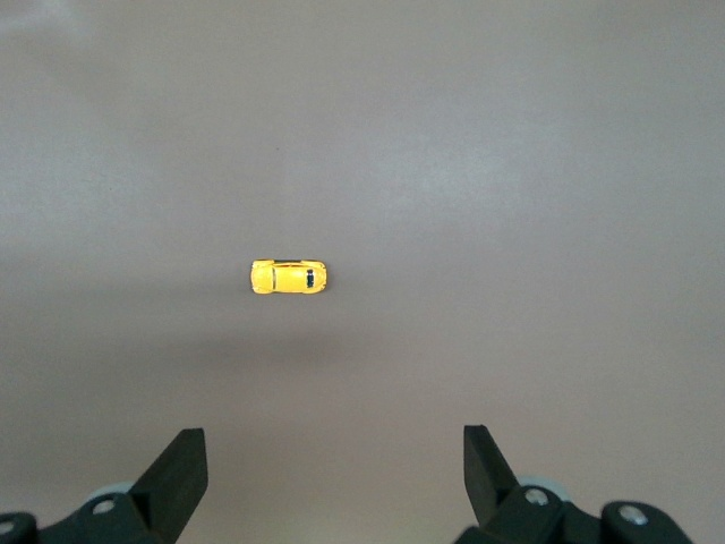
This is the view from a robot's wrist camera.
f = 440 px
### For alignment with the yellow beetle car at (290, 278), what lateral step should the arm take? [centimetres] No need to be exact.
9cm left.

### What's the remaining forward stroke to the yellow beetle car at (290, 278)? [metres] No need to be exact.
0.43m.

